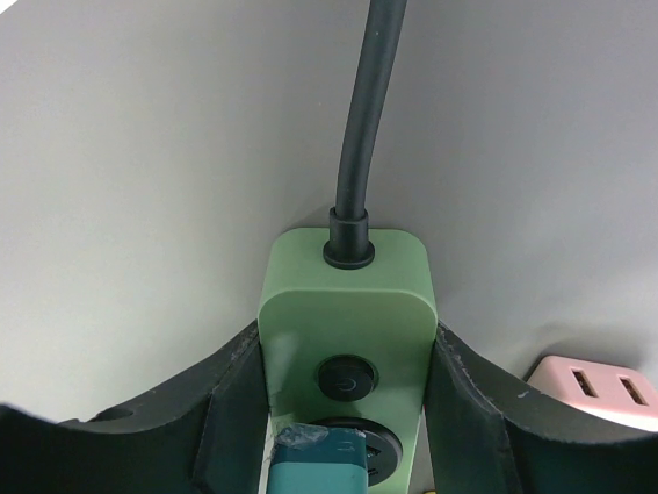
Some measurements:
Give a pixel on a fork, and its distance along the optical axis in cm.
The camera can't see the fork from here.

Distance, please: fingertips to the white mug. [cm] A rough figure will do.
I don't see the white mug anywhere in the frame.

How far are you from the green power strip? Measure from the fingertips. [cm] A rough figure will do.
Approximately 4 cm.

